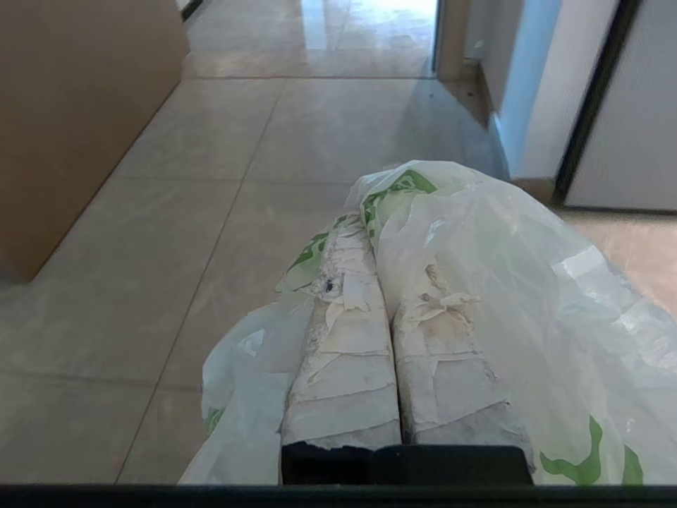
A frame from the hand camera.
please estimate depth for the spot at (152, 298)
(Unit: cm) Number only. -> 100.6
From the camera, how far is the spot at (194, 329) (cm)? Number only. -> 94.3
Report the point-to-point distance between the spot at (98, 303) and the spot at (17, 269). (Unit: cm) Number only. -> 20.5
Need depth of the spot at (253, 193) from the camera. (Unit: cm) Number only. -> 123.6
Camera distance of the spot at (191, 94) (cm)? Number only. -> 165.1
